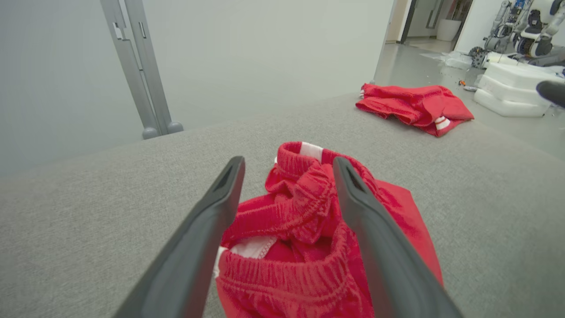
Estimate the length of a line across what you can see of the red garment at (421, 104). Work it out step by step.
Actual size ≈ 21.7 cm
Edge pixels: (364, 85), (465, 120)
Apparent size = sqrt((465 - 364)^2 + (120 - 85)^2) = 107 px
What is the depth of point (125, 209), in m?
0.209
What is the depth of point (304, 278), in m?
0.096
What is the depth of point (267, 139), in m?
0.325
